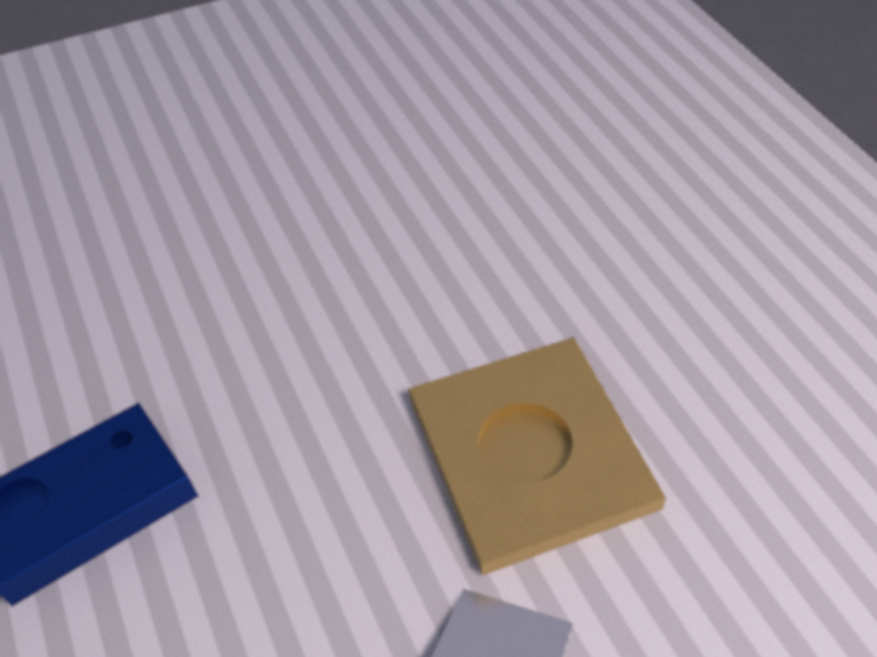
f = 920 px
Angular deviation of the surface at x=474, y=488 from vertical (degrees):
90 deg
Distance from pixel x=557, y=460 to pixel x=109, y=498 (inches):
6.7 inches
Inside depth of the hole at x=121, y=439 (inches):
0.3 inches
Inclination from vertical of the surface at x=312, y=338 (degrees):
90 deg
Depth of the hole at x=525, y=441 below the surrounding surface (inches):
0.3 inches
